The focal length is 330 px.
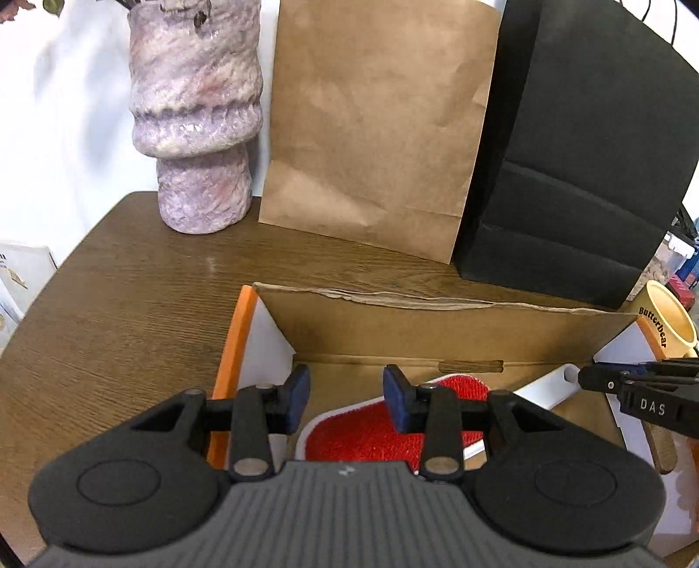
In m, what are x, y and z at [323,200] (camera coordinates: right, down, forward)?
(-0.024, -0.090, 0.317)

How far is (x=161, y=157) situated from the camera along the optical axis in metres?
0.24

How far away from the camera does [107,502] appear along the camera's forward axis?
3.7 cm

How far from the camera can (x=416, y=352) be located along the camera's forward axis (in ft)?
0.75

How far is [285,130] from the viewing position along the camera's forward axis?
29.2 cm

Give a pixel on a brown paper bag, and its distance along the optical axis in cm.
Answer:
(375, 126), 26.6 cm

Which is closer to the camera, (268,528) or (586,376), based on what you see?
(268,528)

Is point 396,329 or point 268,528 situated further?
point 396,329

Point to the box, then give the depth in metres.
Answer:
(437, 332), 0.215 metres

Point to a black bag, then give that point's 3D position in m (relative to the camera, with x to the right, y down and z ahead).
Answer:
(581, 153), at (0.207, -0.123, 0.215)

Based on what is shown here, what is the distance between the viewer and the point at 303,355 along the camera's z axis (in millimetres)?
223

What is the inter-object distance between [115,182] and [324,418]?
0.47 meters

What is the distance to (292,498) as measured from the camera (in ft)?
0.16

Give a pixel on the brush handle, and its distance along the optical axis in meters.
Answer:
(550, 386), 0.209 meters

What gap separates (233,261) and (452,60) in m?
0.27

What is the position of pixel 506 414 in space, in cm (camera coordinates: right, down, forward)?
(4.5, 3.5, 8.1)

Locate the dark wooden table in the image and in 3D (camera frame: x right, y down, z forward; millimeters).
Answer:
(109,314), at (-207, 20, 227)

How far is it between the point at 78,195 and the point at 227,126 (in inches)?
15.69

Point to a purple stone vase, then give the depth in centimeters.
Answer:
(196, 113), 22.0 centimeters

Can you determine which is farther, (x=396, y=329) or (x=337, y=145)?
(x=337, y=145)

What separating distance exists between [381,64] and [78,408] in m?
0.37

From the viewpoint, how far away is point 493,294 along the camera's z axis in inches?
12.29

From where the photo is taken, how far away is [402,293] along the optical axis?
0.960 ft
